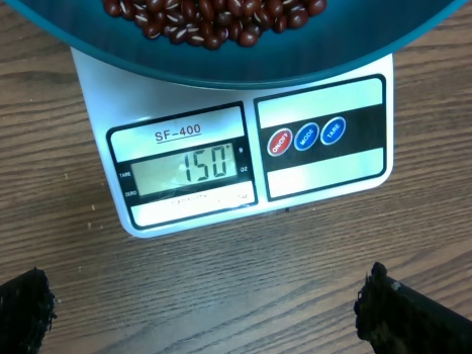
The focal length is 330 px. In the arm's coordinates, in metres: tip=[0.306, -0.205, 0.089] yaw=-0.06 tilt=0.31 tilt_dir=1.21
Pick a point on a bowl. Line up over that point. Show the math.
Bowl: pixel (344, 47)
Where the gripper would land: (196, 210)
Gap right in the picture ≈ 0.040 m
Gap up in the picture ≈ 0.071 m
Picture right, in the arm's axes = (cos(yaw), sin(yaw)) = (cos(-0.06), sin(-0.06)) = (0.998, -0.060)
Picture up, in the arm's axes = (-sin(yaw), cos(yaw)) = (0.060, 0.998)
Move = gap right * picture right + gap up * picture up = 0.040 * (0.998, -0.060) + 0.071 * (0.060, 0.998) = (0.044, 0.068) m
New position = tip + move = (0.306, -0.205) + (0.044, 0.068) = (0.350, -0.137) m
Length of the move = sqrt(0.044^2 + 0.068^2) = 0.081 m
Lined up before the move (within 0.02 m)? 0.081 >= 0.02, so no
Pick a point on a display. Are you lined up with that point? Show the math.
Display: pixel (210, 168)
Where the gripper would land: (196, 210)
Gap right in the picture ≈ 0.007 m
Gap up in the picture ≈ 0.023 m
Picture right, in the arm's axes = (cos(yaw), sin(yaw)) = (cos(-0.06), sin(-0.06)) = (0.998, -0.060)
Picture up, in the arm's axes = (-sin(yaw), cos(yaw)) = (0.060, 0.998)
Move = gap right * picture right + gap up * picture up = 0.007 * (0.998, -0.060) + 0.023 * (0.060, 0.998) = (0.008, 0.023) m
New position = tip + move = (0.306, -0.205) + (0.008, 0.023) = (0.314, -0.182) m
Length of the move = sqrt(0.008^2 + 0.023^2) = 0.024 m
Lined up (within 0.02 m)? 0.024 >= 0.02, so no
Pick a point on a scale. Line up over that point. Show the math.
Scale: pixel (332, 178)
Where the gripper would land: (196, 210)
Gap right in the picture ≈ 0.074 m
Gap up in the picture ≈ 0.017 m
Picture right, in the arm's axes = (cos(yaw), sin(yaw)) = (cos(-0.06), sin(-0.06)) = (0.998, -0.060)
Picture up, in the arm's axes = (-sin(yaw), cos(yaw)) = (0.060, 0.998)
Move = gap right * picture right + gap up * picture up = 0.074 * (0.998, -0.060) + 0.017 * (0.060, 0.998) = (0.075, 0.013) m
New position = tip + move = (0.306, -0.205) + (0.075, 0.013) = (0.381, -0.192) m
Length of the move = sqrt(0.075^2 + 0.013^2) = 0.076 m
Lined up before the move (within 0.02 m)? 0.076 >= 0.02, so no
